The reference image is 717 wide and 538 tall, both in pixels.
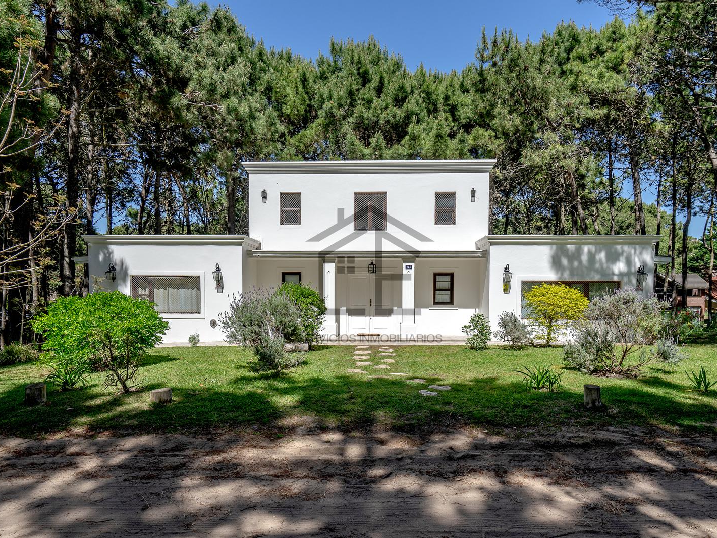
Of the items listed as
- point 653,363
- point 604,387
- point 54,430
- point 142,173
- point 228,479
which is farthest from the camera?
point 142,173

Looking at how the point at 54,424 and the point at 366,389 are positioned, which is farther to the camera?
the point at 366,389

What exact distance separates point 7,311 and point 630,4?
22.3m

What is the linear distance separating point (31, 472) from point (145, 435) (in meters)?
1.04

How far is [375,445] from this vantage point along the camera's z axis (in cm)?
431

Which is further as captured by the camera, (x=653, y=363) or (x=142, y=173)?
(x=142, y=173)

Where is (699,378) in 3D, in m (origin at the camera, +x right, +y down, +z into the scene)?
(5.53, 1.78, 6.07)

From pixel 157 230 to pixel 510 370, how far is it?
16.4 meters

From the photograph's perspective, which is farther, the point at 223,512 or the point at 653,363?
the point at 653,363

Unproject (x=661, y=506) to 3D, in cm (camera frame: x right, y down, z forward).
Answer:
(243, 191, 302)

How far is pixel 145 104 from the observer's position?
41.7ft

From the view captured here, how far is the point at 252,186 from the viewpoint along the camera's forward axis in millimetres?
14581

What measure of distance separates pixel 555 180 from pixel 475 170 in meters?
6.25

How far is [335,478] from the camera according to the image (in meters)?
3.61

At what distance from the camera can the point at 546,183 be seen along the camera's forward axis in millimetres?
17943

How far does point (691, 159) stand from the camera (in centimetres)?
1722

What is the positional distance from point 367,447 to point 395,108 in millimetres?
17677

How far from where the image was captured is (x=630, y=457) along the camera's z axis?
3.86 meters

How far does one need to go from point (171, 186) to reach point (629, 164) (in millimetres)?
23510

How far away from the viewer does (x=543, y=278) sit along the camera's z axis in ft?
39.4

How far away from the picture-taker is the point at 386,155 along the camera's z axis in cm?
1822

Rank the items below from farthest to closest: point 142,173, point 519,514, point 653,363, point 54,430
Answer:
point 142,173
point 653,363
point 54,430
point 519,514

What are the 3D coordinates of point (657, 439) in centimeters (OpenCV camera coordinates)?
(341, 194, 428)
